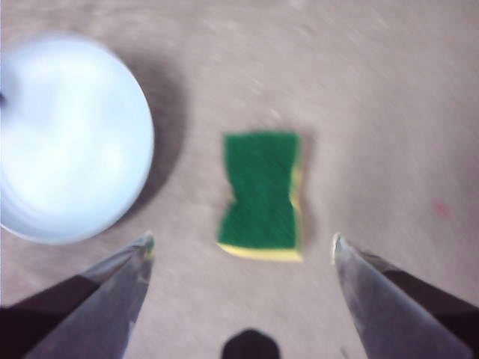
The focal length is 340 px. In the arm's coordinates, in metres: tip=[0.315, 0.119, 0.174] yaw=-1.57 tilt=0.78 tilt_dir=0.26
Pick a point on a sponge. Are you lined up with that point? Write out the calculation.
Sponge: pixel (260, 224)
Going straight down, the gripper lands at: (290, 279)
Gap right in the picture ≈ -0.018 m
Gap up in the picture ≈ 0.038 m
Picture right, in the arm's axes = (cos(yaw), sin(yaw)) = (cos(-1.57), sin(-1.57)) = (0.001, -1.000)
Picture up, in the arm's axes = (-sin(yaw), cos(yaw)) = (1.000, 0.001)
Move = gap right · picture right + gap up · picture up = -0.018 · (0.001, -1.000) + 0.038 · (1.000, 0.001) = (0.038, 0.018) m
Target = tip + move = (0.315, 0.119) + (0.038, 0.018) = (0.353, 0.137) m
Length of the move = √(0.038² + 0.018²) = 0.042 m
Lined up (within 0.02 m)? 0.042 ≥ 0.02, so no
